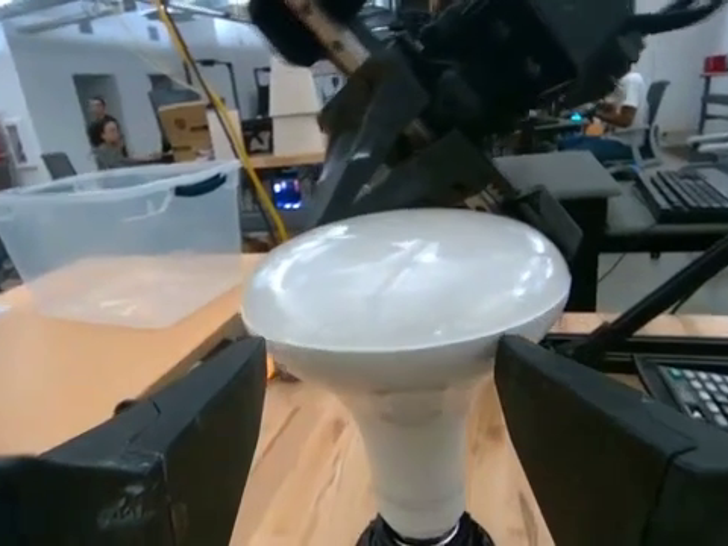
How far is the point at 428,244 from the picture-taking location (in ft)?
0.46

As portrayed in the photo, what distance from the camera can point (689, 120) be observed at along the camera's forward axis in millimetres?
4798

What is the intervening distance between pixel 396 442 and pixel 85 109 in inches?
250.99

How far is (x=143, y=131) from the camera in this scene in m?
5.67

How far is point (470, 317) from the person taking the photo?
117 mm

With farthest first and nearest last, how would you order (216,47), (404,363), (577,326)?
(216,47), (577,326), (404,363)

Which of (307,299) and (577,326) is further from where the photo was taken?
(577,326)

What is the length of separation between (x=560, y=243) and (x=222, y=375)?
7.92 inches

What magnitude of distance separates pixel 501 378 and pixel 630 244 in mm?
1085

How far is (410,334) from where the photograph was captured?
11.5cm

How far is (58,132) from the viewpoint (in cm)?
527.8

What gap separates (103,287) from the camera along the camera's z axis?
36.97 inches

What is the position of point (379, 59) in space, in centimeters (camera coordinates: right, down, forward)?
(0.6, -9.0, 20.7)

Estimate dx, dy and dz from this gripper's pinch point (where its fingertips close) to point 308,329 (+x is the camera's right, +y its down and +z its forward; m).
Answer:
(-0.018, -0.006, 0.012)

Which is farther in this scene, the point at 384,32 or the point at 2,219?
the point at 2,219

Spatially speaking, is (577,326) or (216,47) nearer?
(577,326)

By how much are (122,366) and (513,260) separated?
2.613 feet

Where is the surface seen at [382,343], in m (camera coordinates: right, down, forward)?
(0.004, 0.016, 0.114)

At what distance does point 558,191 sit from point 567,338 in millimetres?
436

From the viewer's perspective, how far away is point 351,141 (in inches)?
8.38

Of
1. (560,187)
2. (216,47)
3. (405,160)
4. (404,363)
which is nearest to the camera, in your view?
(404,363)

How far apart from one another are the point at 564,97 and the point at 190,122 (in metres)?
2.81

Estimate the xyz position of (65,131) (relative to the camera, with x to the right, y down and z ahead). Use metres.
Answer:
(-3.347, -1.594, 5.322)

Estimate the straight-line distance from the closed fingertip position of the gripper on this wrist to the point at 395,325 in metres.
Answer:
0.01

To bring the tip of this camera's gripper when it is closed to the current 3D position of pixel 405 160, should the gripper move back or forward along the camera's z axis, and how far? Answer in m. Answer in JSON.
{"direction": "forward", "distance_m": 0.098}

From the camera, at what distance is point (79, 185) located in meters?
1.04

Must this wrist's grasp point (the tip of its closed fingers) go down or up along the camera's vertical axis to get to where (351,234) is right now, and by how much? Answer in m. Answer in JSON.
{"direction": "up", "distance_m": 0.032}
